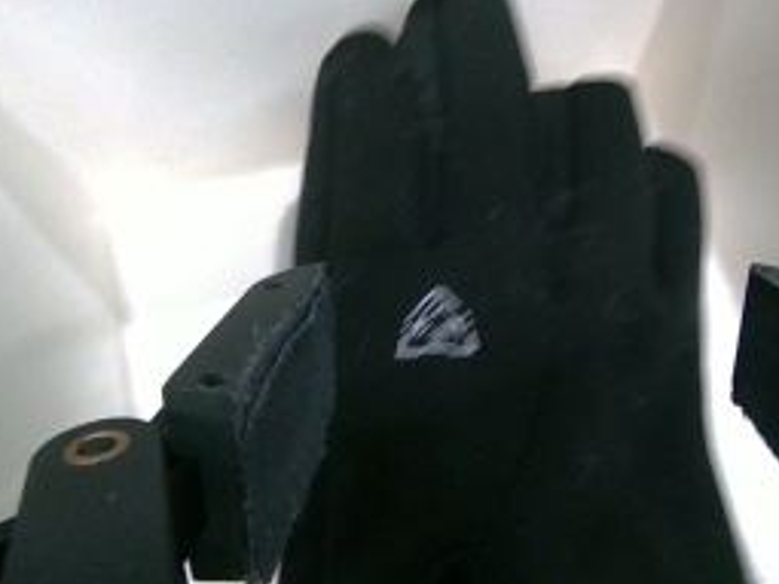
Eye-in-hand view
depth at the small white logo at (441, 334) (inches) = 8
